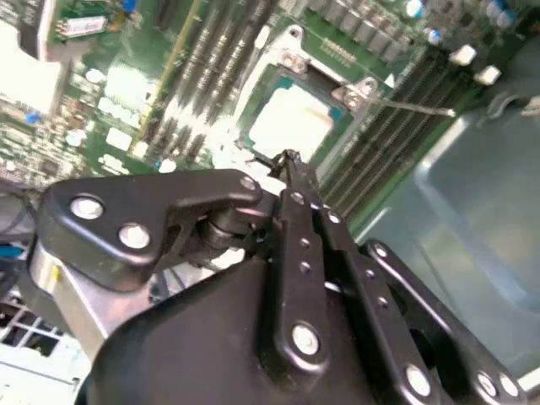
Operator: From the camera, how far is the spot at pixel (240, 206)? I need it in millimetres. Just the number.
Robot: 109
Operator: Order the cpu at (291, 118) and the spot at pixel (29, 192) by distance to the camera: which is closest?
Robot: cpu at (291, 118)
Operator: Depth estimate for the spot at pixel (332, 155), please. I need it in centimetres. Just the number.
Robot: 23.0
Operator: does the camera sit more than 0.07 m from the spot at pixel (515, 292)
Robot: Yes.
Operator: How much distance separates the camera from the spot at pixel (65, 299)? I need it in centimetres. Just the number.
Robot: 6.6
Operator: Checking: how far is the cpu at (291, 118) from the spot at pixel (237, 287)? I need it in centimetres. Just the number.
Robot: 15.4
